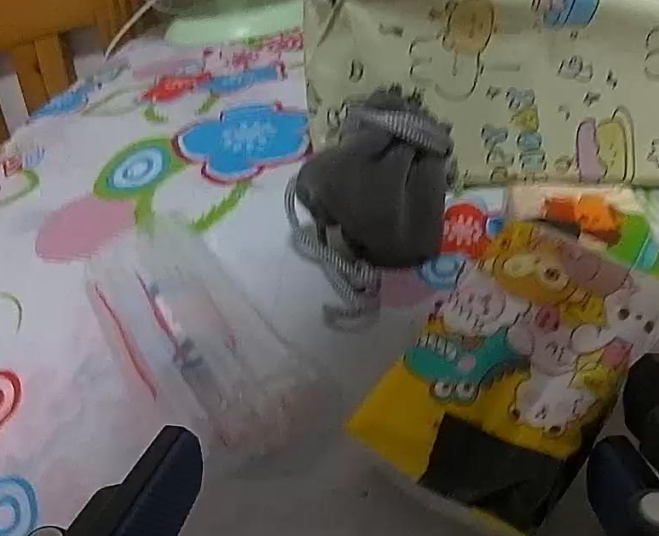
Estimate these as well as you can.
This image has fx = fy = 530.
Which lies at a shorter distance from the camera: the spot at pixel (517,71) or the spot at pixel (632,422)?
The spot at pixel (632,422).
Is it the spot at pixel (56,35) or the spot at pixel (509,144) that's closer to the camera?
The spot at pixel (509,144).
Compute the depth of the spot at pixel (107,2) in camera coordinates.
58.6 cm.
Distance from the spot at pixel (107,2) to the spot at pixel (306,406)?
65.4 cm.
